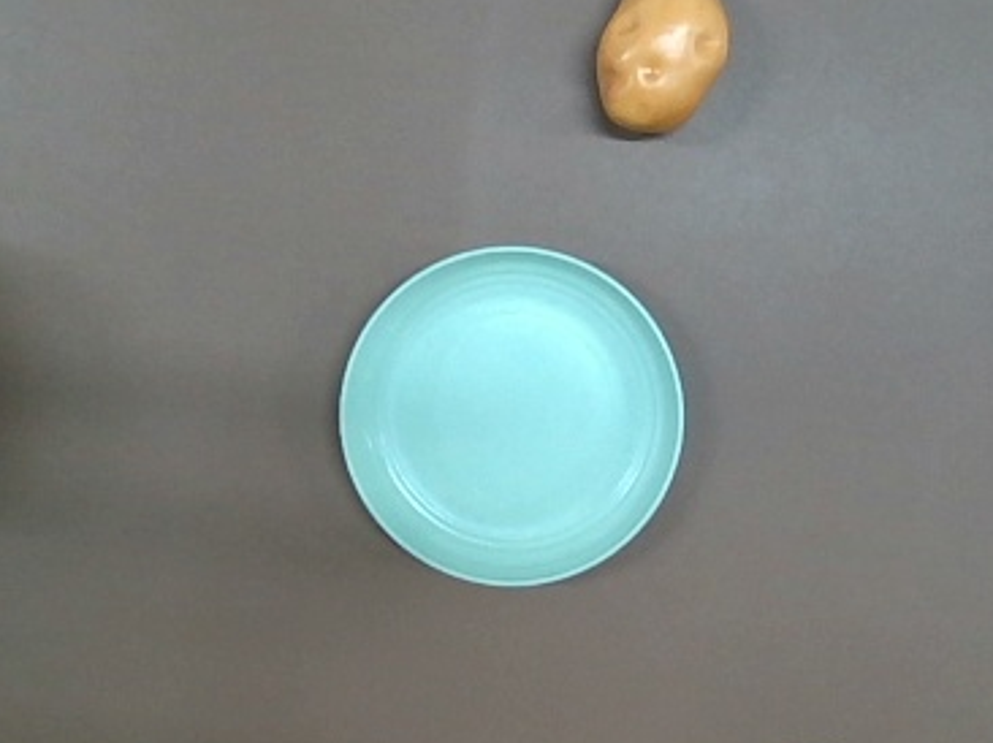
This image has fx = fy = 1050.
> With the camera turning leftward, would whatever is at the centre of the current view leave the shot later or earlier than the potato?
later
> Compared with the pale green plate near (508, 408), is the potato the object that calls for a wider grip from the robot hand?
no
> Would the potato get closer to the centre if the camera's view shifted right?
yes
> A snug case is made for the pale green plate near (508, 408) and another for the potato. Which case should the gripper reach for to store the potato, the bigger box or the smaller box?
the smaller box
